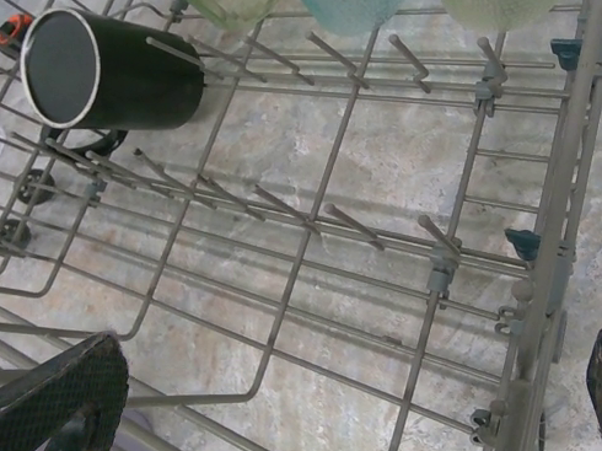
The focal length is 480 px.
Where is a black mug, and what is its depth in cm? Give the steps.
Pixel: (93, 74)
Endpoints: (110, 128), (112, 18)
Apparent size = sqrt((112 - 110)^2 + (128 - 18)^2) = 110 px
True size: about 7.4 cm
Distance = focal length * true size / apparent size = 480 * 7.4 / 110 = 32.3 cm
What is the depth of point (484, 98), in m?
0.274
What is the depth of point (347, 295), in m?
0.312
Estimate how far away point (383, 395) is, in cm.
25.1
